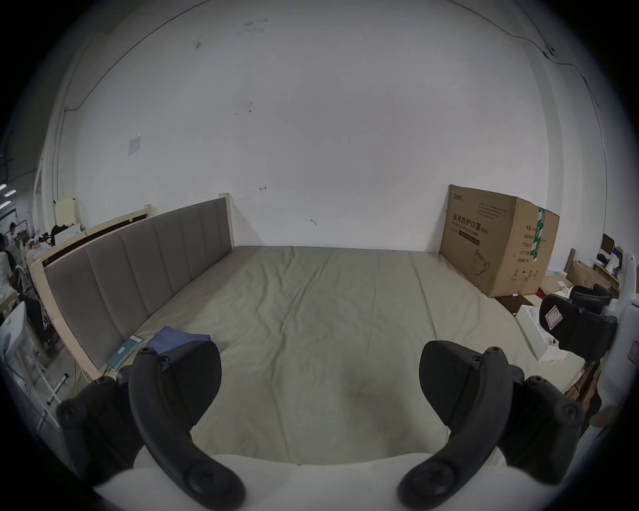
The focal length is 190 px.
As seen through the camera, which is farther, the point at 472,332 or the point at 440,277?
the point at 440,277

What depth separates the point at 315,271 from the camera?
926mm

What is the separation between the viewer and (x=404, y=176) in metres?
1.056

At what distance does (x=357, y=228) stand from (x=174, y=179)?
4.745ft

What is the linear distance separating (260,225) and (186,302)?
73.4 centimetres

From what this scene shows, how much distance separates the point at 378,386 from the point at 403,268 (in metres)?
0.719

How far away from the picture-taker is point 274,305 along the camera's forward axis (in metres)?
0.665

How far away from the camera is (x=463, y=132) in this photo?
2.856ft

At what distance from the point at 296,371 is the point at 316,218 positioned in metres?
0.949

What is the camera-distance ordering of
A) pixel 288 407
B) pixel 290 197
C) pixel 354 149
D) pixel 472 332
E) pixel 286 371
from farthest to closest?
pixel 290 197, pixel 354 149, pixel 472 332, pixel 286 371, pixel 288 407

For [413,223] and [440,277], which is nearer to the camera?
[440,277]

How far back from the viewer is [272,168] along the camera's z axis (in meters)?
1.089

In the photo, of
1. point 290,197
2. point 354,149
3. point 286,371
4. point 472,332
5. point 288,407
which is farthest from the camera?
point 290,197

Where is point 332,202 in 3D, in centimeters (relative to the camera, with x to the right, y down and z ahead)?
(8.3, -33.6, 115.5)

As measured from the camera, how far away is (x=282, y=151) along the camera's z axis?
1.045 metres

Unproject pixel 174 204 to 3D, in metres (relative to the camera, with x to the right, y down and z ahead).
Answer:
(-1.154, -0.415, 1.188)

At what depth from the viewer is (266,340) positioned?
1.663ft

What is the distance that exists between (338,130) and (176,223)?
1.016 m

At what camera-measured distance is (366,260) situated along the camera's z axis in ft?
3.451

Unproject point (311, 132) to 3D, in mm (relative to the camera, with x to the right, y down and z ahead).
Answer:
(-53, -750, 990)

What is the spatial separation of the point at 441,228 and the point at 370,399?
1.228 m

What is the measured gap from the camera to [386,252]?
117.2 cm

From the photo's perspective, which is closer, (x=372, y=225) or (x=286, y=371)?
(x=286, y=371)
